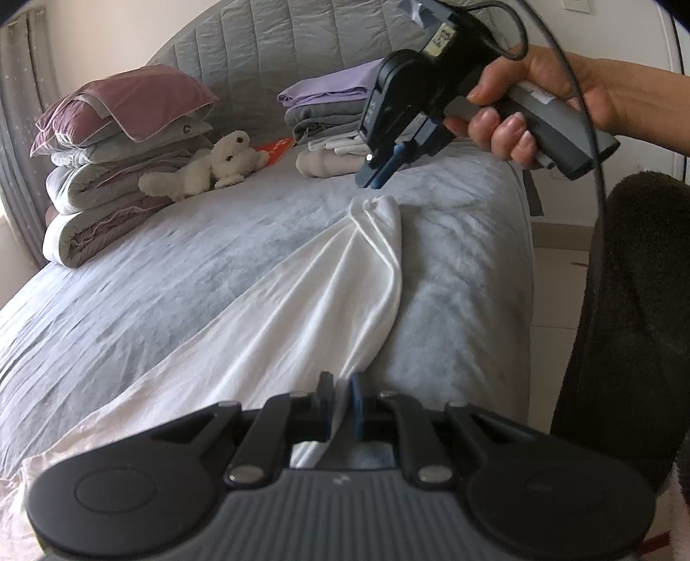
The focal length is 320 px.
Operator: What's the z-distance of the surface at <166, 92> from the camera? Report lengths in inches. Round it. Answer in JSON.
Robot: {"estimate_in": 24}
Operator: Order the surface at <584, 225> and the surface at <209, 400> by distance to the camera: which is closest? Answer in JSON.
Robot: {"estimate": "surface at <209, 400>"}
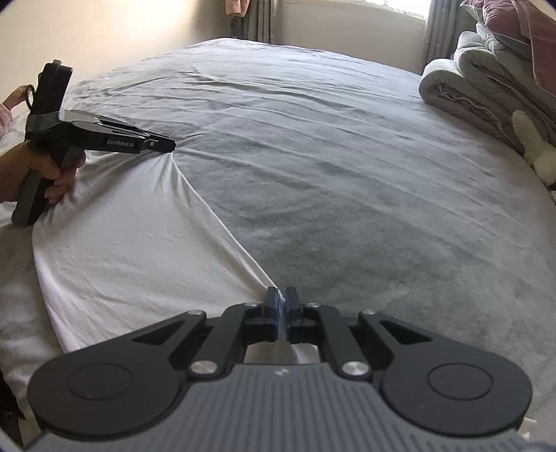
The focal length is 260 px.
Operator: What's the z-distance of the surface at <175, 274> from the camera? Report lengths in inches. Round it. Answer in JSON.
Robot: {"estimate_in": 7}
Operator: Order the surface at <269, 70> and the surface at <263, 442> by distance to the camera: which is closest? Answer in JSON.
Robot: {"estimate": "surface at <263, 442>"}
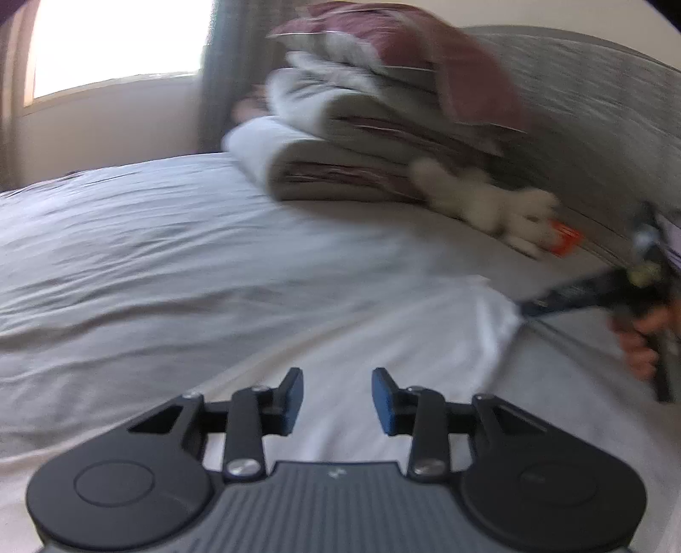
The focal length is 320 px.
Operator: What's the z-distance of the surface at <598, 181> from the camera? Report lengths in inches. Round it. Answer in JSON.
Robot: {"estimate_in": 22}
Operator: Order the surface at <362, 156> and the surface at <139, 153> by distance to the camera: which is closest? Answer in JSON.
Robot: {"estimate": "surface at <362, 156>"}
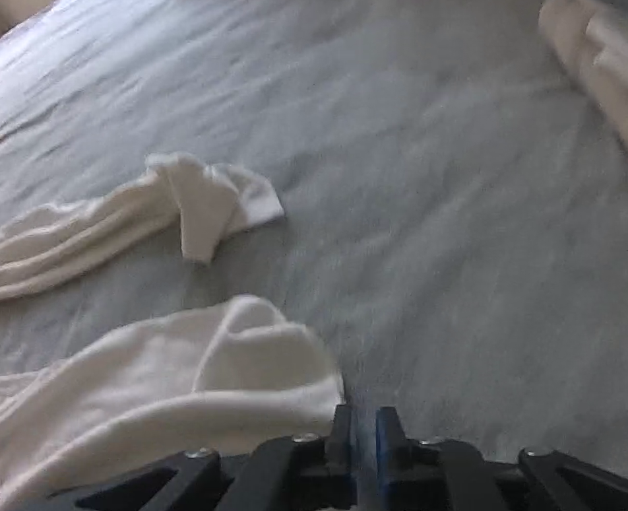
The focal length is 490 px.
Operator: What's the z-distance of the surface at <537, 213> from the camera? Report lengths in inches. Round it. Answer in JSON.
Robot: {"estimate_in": 8}
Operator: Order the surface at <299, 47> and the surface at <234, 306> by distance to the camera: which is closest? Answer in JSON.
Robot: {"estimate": "surface at <234, 306>"}
